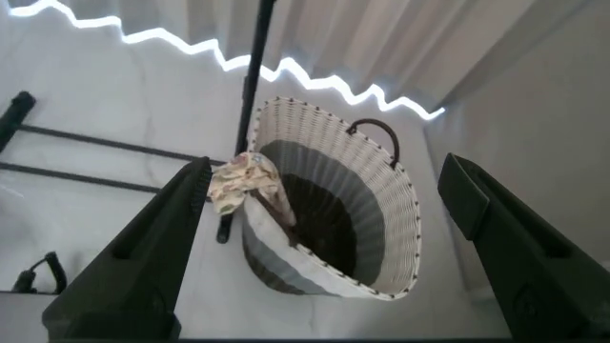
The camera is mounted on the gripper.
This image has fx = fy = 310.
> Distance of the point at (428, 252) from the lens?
around 47.2 in
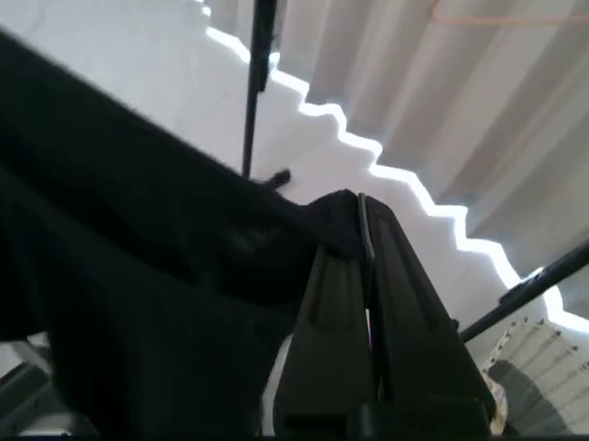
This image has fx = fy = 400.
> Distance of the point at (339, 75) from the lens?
around 60.4 in
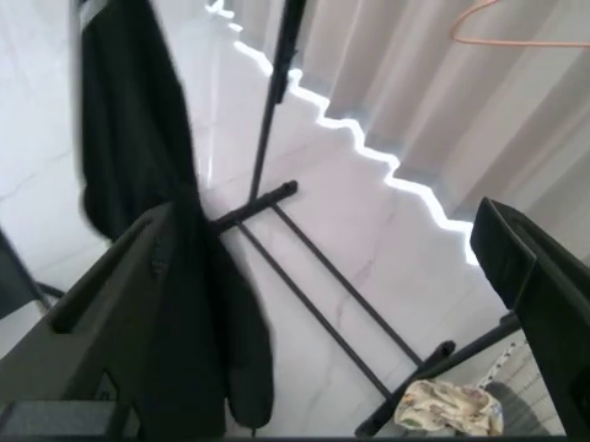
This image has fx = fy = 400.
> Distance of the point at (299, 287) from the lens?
around 47.3 in
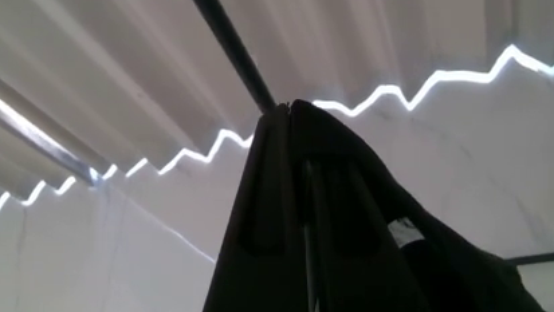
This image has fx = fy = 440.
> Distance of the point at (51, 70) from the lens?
around 47.4 in
